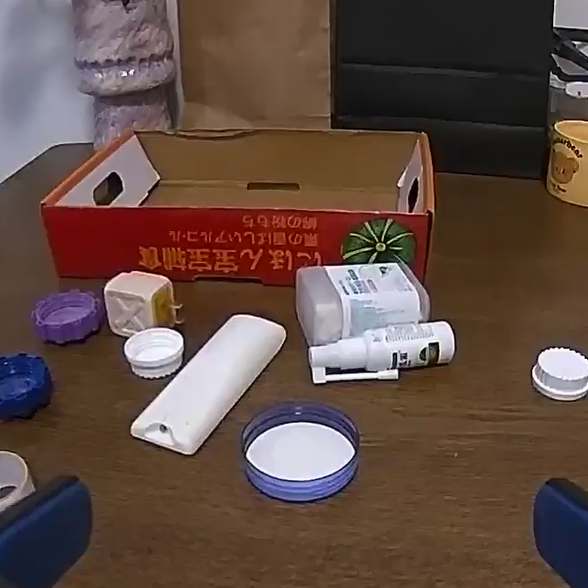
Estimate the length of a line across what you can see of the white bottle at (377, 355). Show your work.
Physical size ≈ 9.8 cm
Endpoints: (312, 370), (453, 338)
Size in the image = √((453 − 312)² + (370 − 338)²) = 145 px
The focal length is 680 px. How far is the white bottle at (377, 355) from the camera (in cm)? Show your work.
Distance from the camera = focal length × physical size ÷ size in the image = 680 × 9.8 ÷ 145 = 46.0 cm
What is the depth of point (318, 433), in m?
0.402
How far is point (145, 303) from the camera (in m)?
0.475
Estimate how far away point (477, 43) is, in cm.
72.0
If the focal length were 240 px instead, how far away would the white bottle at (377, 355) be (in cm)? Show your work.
Distance from the camera = focal length × physical size ÷ size in the image = 240 × 9.8 ÷ 145 = 16.2 cm
